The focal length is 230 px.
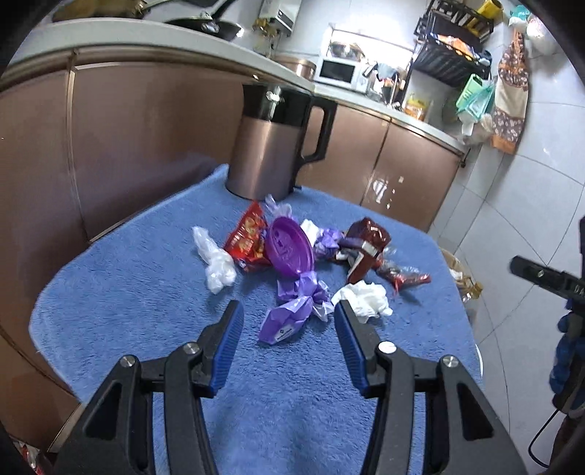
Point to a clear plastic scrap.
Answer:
(216,261)

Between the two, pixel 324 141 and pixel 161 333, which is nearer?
pixel 161 333

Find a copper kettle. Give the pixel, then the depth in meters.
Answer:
[270,145], 0.399 meters

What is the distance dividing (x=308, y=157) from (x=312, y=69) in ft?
4.17

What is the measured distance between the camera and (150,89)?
273mm

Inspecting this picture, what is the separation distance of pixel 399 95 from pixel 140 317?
1.84 metres

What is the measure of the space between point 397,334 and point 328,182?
3.716 ft

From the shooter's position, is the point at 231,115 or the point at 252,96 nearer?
the point at 252,96

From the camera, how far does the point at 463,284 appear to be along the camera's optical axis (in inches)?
25.47

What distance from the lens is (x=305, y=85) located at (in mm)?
863

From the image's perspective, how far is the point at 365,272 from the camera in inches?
11.14

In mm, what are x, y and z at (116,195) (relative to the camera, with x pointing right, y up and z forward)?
(-318, 92, 317)

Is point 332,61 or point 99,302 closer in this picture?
point 99,302

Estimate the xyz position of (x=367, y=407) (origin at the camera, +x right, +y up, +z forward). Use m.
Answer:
(0.075, -0.154, 0.164)

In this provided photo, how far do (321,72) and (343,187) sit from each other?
1005 millimetres

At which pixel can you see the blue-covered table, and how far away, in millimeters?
(146, 292), 213 millimeters

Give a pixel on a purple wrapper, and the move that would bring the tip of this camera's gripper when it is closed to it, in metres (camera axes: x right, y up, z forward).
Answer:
(288, 320), offset (0.000, -0.033, 0.067)

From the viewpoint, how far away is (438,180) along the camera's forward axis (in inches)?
39.67

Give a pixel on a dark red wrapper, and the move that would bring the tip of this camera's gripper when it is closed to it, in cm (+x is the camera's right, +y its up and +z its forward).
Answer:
(368,229), offset (10.8, 5.7, 16.0)

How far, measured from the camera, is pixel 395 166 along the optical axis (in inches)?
42.29

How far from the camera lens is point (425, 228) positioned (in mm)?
1173

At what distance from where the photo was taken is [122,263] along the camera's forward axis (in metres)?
0.23

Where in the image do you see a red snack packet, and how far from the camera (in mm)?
(248, 238), 267 mm
